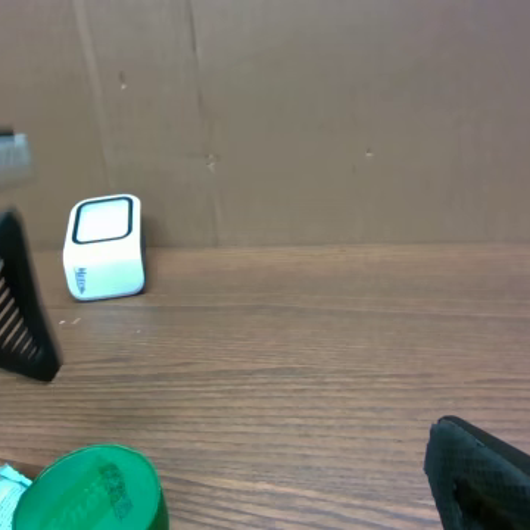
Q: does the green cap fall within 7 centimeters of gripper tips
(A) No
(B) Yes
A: (A) No
